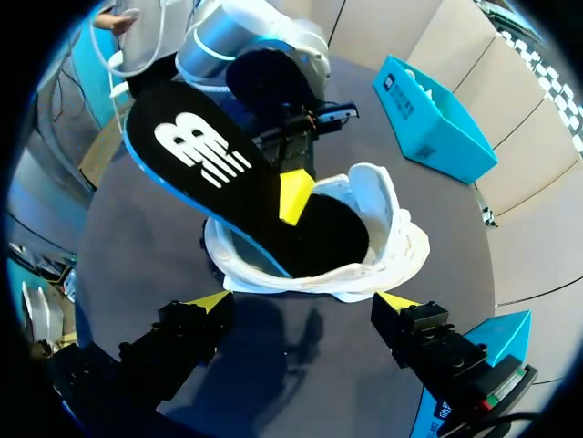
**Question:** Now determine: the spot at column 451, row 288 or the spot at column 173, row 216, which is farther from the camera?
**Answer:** the spot at column 451, row 288

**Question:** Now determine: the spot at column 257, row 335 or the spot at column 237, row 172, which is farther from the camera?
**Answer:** the spot at column 257, row 335

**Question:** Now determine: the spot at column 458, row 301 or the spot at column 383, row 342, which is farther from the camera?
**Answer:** the spot at column 458, row 301

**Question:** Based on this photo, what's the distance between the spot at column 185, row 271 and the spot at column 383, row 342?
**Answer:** 291 mm

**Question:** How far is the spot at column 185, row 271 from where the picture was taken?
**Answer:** 208 mm

